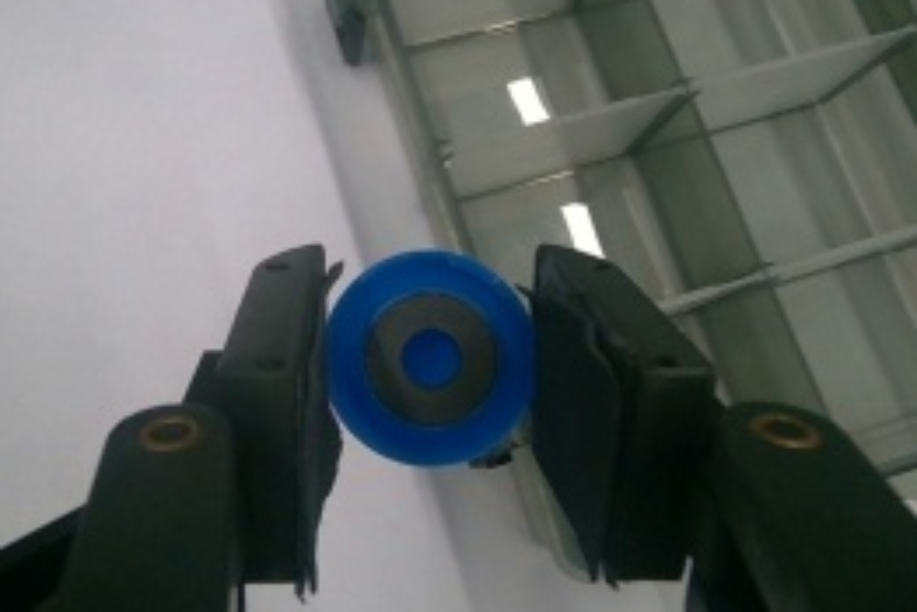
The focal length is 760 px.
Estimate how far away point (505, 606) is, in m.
0.192
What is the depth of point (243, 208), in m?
0.214
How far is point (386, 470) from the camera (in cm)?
19.9
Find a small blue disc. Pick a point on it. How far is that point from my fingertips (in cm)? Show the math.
Where the fingertips would meet: pixel (422, 303), depth ≈ 11.2 cm
Small blue disc: pixel (421, 274), depth ≈ 8.9 cm
Forward = object depth − fingertip depth = 8.9 − 11.2 = -2.3 cm
Right of the fingertips ≈ -0.2 cm
Down from the fingertips ≈ -0.5 cm
Distance = √(forward² + right² + down²) = √((-2.3)² + (-0.2)² + (-0.5)²) = 2.4 cm
